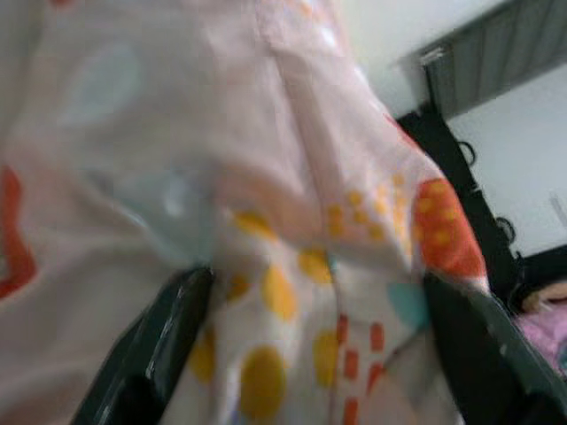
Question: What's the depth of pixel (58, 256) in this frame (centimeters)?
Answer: Around 10.7 cm.

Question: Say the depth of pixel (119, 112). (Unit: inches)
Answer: That's 4.9 in.

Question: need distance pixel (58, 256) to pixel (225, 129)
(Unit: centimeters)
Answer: 6.3 cm or so.

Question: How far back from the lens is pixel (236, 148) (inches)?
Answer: Roughly 4.5 in from the viewpoint.

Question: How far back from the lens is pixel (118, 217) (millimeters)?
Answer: Somewhere near 112 mm.

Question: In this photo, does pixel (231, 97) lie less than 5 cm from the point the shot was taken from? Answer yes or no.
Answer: No

